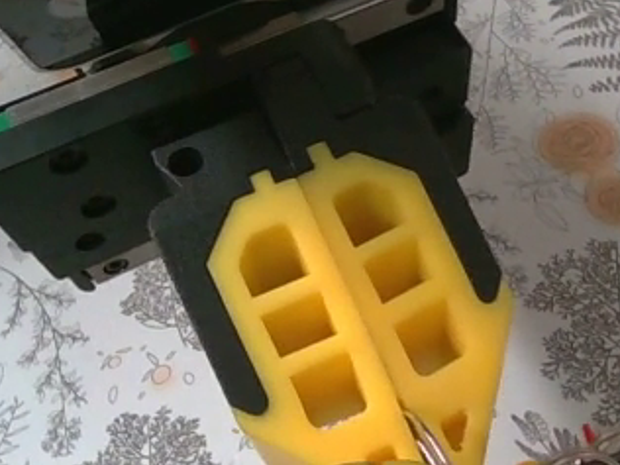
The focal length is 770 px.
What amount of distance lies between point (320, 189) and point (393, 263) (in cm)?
1.8

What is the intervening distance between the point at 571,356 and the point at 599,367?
1.1 centimetres

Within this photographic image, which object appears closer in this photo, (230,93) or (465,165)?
(230,93)

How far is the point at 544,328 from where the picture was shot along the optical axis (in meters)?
0.31

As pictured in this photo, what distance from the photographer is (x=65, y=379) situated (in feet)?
1.17

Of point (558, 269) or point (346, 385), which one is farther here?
point (558, 269)

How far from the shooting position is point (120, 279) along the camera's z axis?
0.39 m

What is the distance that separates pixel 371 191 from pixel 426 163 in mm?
11

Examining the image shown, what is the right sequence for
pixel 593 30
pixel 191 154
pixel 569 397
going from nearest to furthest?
pixel 191 154
pixel 569 397
pixel 593 30

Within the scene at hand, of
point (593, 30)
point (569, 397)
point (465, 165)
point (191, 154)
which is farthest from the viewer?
point (593, 30)

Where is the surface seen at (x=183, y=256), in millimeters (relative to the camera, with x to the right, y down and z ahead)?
(-21, 4, 129)

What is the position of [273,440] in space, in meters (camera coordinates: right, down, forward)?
(-0.006, 0.033, 0.123)

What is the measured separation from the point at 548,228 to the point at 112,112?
248 millimetres

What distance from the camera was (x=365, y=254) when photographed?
0.13 metres

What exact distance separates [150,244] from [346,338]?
6.2 centimetres

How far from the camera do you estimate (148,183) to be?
0.494ft

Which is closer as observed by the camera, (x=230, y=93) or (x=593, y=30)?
(x=230, y=93)

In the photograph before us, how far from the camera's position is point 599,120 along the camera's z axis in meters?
0.37

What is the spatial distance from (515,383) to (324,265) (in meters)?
0.19

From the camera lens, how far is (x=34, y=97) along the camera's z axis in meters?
0.14

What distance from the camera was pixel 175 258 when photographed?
0.425ft

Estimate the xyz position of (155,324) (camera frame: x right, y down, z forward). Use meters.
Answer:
(-0.071, 0.043, 0.363)

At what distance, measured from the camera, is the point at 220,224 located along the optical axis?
131mm
